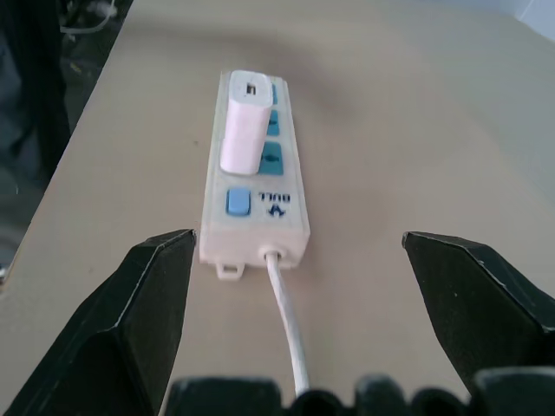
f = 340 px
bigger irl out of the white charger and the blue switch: the white charger
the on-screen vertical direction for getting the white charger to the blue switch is down
